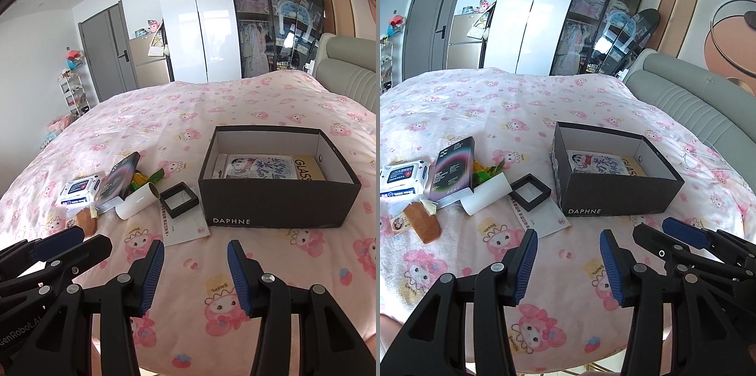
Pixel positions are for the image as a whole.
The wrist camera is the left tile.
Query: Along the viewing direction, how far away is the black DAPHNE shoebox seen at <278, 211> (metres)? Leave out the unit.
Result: 0.28
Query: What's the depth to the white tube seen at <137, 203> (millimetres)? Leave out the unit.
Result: 365
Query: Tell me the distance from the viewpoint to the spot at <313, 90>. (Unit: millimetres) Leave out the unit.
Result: 748
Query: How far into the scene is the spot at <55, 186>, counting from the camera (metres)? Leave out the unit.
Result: 0.50
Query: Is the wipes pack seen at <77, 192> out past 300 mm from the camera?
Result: Yes.
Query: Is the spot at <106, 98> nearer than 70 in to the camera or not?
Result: No.
